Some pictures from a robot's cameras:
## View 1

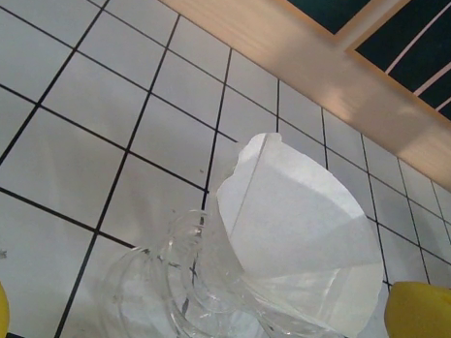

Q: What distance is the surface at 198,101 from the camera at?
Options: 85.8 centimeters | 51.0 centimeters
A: 51.0 centimeters
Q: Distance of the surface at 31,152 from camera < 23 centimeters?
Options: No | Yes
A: No
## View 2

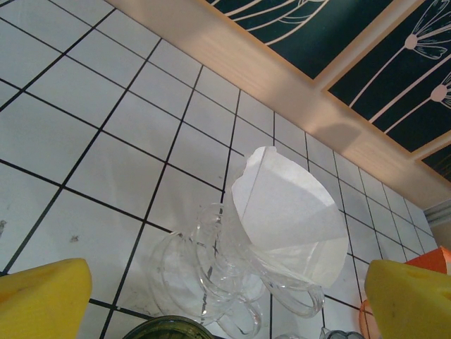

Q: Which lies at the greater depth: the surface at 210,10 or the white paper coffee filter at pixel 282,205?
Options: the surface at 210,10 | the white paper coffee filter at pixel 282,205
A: the surface at 210,10
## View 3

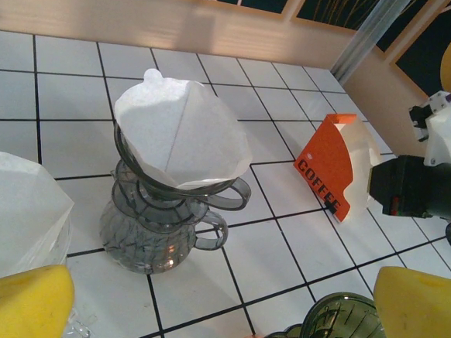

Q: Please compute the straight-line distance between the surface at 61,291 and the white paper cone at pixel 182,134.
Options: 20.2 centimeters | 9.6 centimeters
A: 20.2 centimeters
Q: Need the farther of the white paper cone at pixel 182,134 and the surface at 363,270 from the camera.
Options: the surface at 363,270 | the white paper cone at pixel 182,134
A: the surface at 363,270
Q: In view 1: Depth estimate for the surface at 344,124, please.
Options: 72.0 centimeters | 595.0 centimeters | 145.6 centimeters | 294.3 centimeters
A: 72.0 centimeters
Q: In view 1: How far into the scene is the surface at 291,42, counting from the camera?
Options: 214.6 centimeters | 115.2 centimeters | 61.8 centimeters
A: 61.8 centimeters
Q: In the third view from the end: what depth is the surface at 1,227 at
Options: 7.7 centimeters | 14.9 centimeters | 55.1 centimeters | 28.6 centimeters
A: 28.6 centimeters
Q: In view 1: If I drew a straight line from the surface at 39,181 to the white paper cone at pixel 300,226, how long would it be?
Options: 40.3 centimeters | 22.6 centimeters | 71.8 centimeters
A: 22.6 centimeters
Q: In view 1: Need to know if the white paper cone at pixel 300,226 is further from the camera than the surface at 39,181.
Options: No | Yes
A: No
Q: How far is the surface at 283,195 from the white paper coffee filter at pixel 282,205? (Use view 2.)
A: 1.0 centimeters.
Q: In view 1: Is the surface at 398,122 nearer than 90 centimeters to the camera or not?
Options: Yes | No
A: Yes
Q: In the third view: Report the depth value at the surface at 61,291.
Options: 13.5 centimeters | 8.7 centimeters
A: 8.7 centimeters
